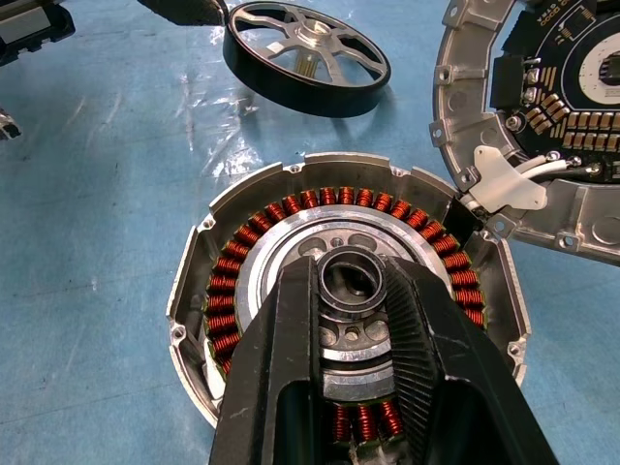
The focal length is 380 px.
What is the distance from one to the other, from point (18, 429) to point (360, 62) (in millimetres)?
200

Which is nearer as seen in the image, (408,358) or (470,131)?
(408,358)

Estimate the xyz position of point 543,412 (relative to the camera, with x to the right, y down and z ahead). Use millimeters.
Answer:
(73, 54, 115)

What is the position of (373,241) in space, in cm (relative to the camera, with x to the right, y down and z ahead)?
(2.0, 0.3, 11.1)

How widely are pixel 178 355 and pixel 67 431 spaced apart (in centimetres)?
5.7

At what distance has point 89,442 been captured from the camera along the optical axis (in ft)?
0.364

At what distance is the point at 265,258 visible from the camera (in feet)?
0.345

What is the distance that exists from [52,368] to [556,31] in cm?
17.8

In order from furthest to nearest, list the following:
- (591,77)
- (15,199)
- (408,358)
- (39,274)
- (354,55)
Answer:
(354,55) > (15,199) > (39,274) > (591,77) > (408,358)

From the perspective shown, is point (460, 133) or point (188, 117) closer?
point (460, 133)

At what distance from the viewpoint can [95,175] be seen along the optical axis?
0.172m

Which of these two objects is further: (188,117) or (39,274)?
(188,117)

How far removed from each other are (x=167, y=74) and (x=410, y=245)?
0.179 metres

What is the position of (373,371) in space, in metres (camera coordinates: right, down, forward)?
(0.015, 0.031, 0.086)

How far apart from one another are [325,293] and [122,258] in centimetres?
9.2

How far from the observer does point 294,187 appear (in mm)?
122

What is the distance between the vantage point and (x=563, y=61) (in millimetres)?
100

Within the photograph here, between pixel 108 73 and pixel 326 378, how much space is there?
0.708 feet

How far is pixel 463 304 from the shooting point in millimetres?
105

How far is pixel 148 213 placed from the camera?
0.159 m

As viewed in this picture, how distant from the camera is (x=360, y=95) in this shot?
0.173 m

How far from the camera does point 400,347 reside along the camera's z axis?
0.259 feet

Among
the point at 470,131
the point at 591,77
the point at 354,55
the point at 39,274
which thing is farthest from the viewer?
the point at 354,55
